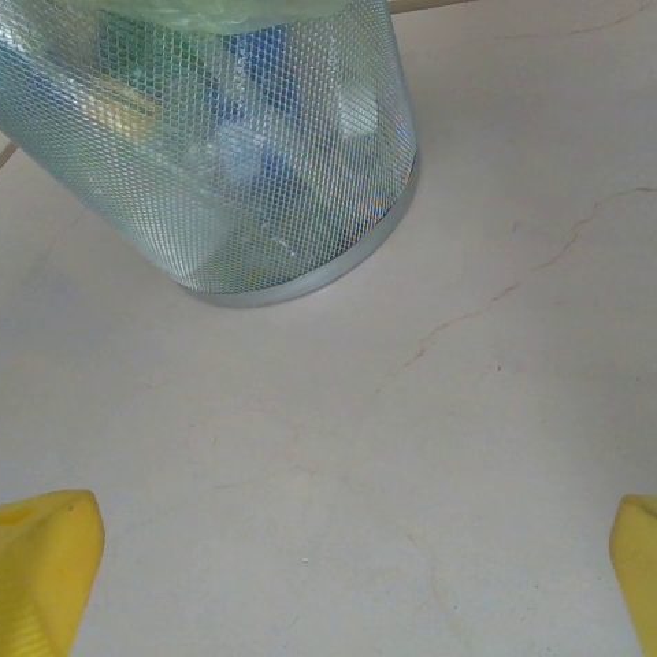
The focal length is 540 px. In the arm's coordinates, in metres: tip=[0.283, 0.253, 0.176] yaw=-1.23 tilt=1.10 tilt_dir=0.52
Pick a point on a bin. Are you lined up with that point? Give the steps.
Bin: at (208, 137)
Where the gripper would land if lowered straight down: (480, 623)
Gap right in the picture ≈ -0.084 m
Gap up in the picture ≈ 0.188 m
Picture right, in the arm's axes = (cos(yaw), sin(yaw)) = (cos(-1.23), sin(-1.23)) = (0.334, -0.942)
Picture up, in the arm's axes = (-sin(yaw), cos(yaw)) = (0.942, 0.334)
Move = gap right × picture right + gap up × picture up = -0.084 × (0.334, -0.942) + 0.188 × (0.942, 0.334) = (0.149, 0.142) m
Goal = tip + move = (0.283, 0.253) + (0.149, 0.142) = (0.432, 0.395) m
Length of the move = √(0.149² + 0.142²) = 0.206 m
Lined up (within 0.02 m)? 0.206 ≥ 0.02, so no
